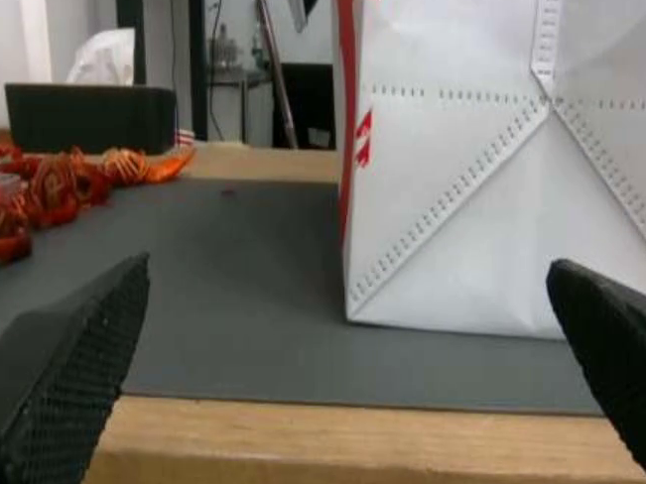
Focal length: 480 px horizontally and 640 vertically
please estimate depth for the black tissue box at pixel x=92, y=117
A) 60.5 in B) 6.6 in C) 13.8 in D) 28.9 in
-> D
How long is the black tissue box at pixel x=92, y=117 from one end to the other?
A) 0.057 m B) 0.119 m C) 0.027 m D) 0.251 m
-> D
